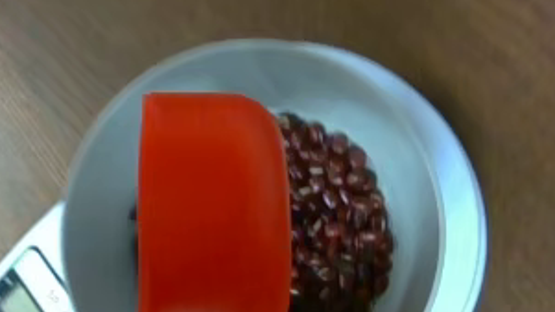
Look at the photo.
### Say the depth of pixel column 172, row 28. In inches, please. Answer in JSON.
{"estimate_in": 11.7}

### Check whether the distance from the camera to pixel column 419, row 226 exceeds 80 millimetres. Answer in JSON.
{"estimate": true}

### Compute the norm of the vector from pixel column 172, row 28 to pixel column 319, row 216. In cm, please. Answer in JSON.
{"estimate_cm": 13.6}

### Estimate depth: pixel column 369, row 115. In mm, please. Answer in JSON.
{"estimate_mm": 218}

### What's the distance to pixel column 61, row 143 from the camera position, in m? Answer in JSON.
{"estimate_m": 0.296}

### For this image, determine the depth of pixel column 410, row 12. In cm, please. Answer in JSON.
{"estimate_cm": 27.9}

